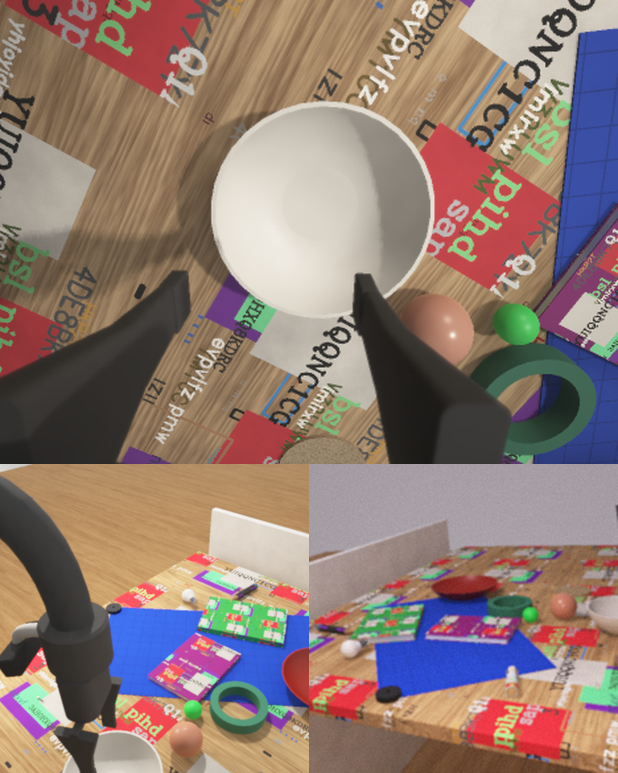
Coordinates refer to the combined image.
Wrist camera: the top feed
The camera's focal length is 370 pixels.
range to the coaster at (318, 456): 36.4 cm.
point-to-point distance the bowl at (321, 208)–the ball at (439, 324): 12.3 cm.
the ball at (439, 324) depth: 26.9 cm.
farther item, point (416, 176) vs the bowl at (321, 208): The bowl at (321, 208).
